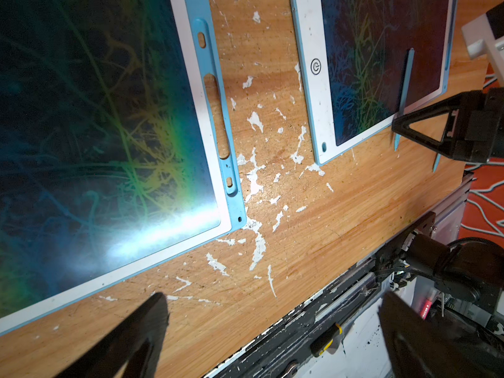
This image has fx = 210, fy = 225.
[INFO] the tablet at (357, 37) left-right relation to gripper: right
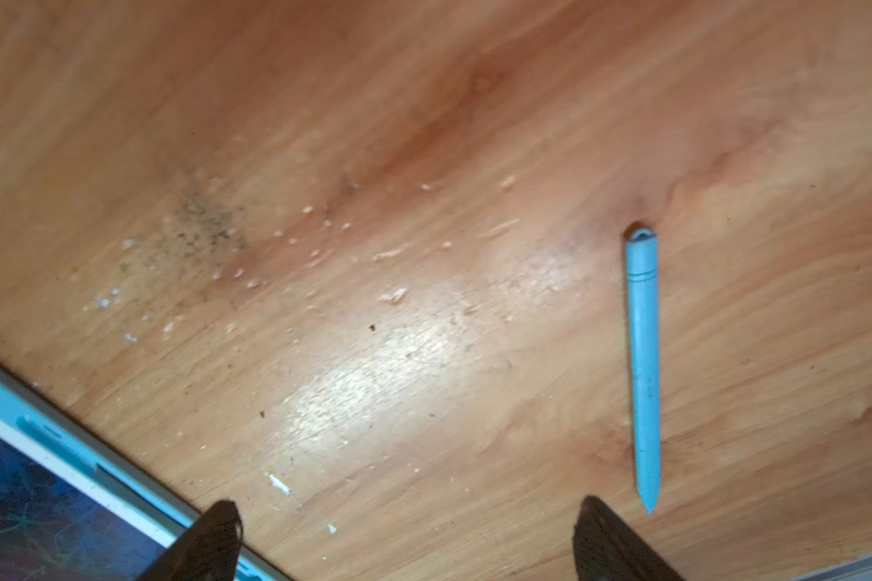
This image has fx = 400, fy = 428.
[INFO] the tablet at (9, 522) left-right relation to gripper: left
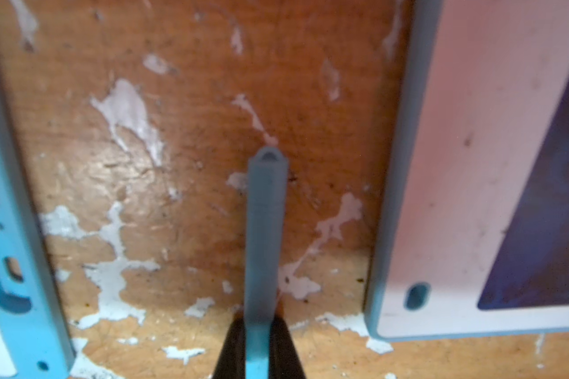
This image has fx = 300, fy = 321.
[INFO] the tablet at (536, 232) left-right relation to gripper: right
